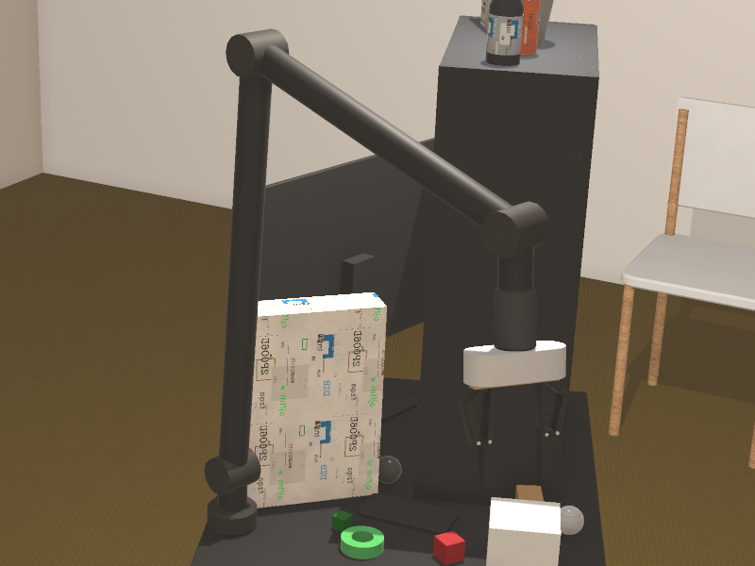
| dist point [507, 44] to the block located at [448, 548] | 0.71m. |
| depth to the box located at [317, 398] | 2.29m. |
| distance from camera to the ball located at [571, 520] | 2.27m. |
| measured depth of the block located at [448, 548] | 2.19m. |
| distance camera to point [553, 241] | 2.21m. |
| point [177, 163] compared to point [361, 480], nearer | Point [361, 480]. |
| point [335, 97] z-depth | 1.93m. |
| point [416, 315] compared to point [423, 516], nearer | Point [423, 516]. |
